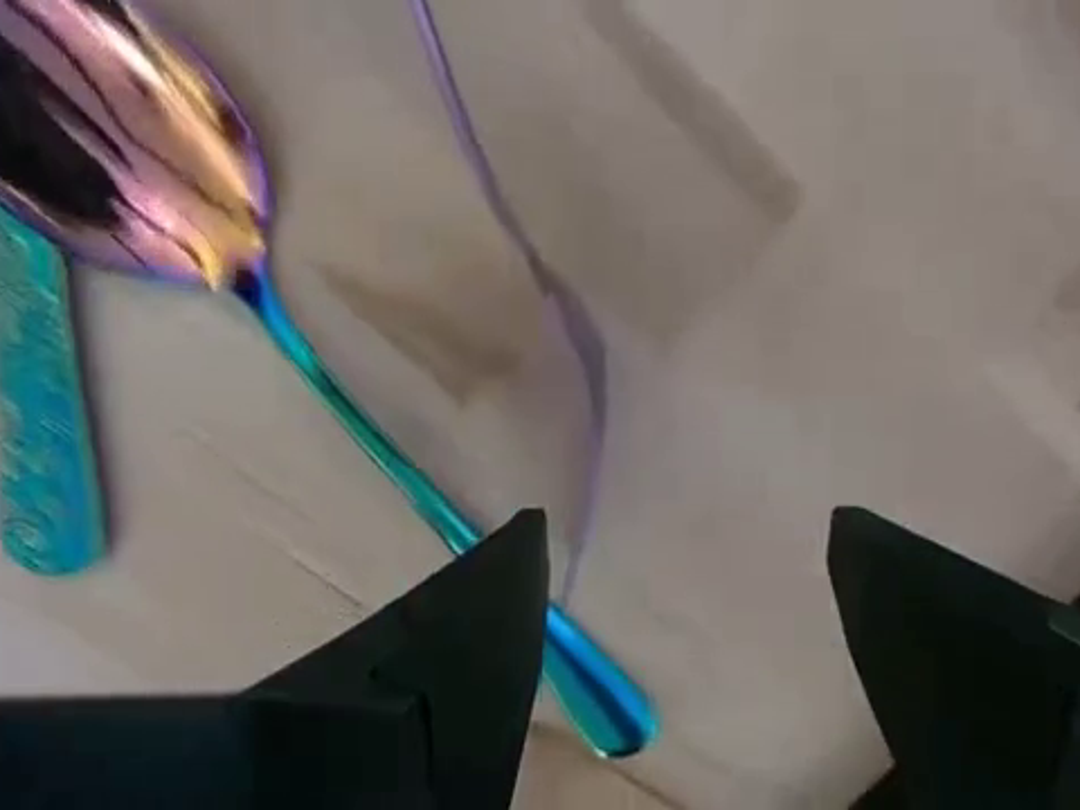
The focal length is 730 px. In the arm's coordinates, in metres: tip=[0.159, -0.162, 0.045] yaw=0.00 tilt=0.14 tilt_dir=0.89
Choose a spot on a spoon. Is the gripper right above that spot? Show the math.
Spoon: pixel (109, 136)
Going straight down, the gripper lands at: (643, 427)
Error right in the image ≈ -0.098 m
Error up in the image ≈ 0.060 m
Image right, in the arm's axes = (cos(yaw), sin(yaw)) = (cos(0.00), sin(0.00)) = (1.000, 0.000)
Image up, in the arm's axes = (-sin(yaw), cos(yaw)) = (0.000, 1.000)
Move = error right · image right + error up · image up = -0.098 · (1.000, 0.000) + 0.060 · (0.000, 1.000) = (-0.098, 0.060) m
Goal = tip + move = (0.159, -0.162) + (-0.098, 0.060) = (0.061, -0.102) m
Length of the move = √((-0.098)² + 0.060²) = 0.115 m
Lined up (within 0.02 m)? 0.115 ≥ 0.02, so no
